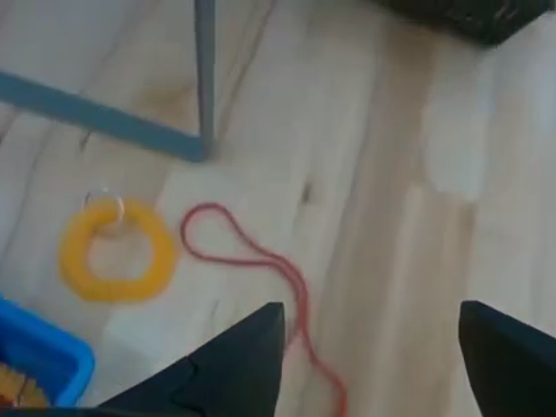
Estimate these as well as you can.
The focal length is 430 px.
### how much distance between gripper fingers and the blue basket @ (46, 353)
about 11.9 centimetres

